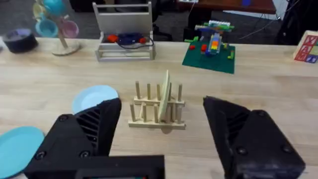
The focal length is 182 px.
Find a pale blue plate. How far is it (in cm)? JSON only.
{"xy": [94, 97], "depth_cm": 47.8}
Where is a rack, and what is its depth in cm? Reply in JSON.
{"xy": [156, 107], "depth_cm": 45.2}
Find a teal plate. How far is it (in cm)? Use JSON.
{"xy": [20, 141], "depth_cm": 38.7}
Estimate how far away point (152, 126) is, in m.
0.409
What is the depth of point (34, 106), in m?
0.464
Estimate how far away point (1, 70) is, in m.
0.573
